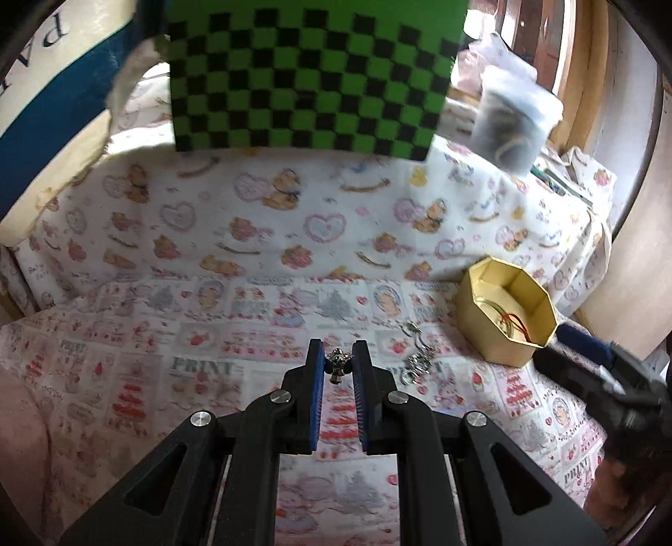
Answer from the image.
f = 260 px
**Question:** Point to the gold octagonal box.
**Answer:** 505,313

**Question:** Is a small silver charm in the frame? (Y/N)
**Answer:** Y

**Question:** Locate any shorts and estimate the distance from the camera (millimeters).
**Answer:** shorts not found

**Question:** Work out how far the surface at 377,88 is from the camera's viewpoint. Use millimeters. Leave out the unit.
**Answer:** 123

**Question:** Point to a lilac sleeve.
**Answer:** lilac sleeve not found

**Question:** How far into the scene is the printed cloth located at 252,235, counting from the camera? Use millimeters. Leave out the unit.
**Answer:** 219

